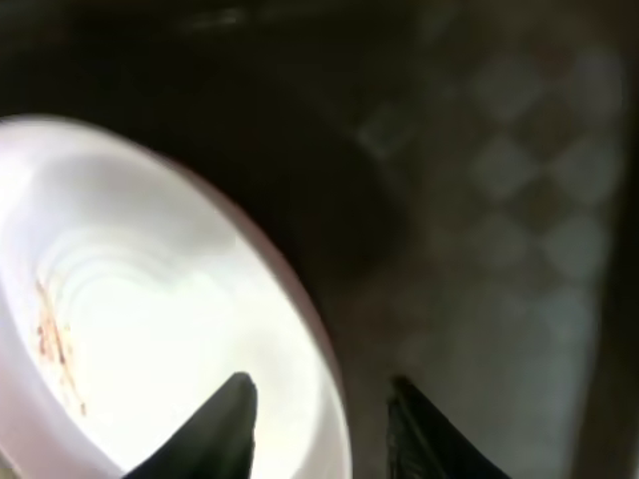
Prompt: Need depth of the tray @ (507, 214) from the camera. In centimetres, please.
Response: 10.7

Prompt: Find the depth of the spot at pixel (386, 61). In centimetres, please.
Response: 10.5

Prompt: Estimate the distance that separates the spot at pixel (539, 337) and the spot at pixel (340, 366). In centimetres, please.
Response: 5.9

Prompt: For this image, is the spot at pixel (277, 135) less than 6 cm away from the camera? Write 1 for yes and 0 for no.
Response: 0

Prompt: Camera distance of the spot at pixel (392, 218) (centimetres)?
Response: 11.7

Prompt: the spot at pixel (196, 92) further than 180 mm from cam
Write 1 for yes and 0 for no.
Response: 0

